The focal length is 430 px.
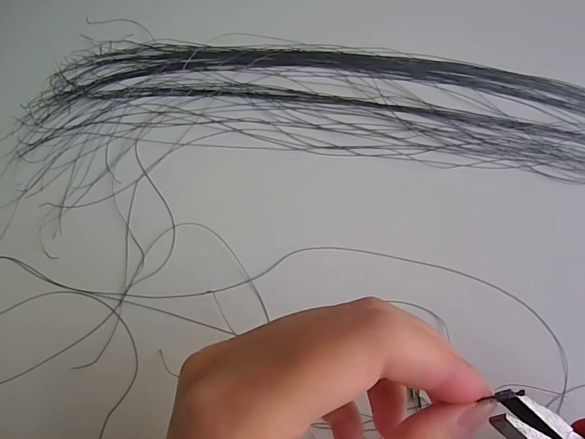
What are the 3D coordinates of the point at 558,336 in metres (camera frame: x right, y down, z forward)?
(0.125, 0.051, 0.166)

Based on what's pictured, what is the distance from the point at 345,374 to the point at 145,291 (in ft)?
0.47

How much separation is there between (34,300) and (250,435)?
187 millimetres

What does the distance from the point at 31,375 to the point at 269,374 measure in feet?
0.58

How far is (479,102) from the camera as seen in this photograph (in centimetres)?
22.1

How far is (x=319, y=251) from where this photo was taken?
197 mm

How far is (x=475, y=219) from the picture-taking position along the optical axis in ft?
0.64

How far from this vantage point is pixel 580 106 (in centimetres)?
21.7

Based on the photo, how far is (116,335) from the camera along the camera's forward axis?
0.19 m

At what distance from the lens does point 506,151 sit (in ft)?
0.68

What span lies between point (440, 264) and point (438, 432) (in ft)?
0.35

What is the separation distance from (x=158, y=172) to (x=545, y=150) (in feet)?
0.70

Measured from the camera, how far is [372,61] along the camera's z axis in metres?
0.24

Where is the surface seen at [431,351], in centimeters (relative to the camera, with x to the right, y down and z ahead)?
(3.2, 3.0, 9.0)

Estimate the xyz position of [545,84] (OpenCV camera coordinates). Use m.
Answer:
(0.153, -0.092, 0.225)

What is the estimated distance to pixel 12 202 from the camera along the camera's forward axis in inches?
9.39

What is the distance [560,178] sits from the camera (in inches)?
7.78
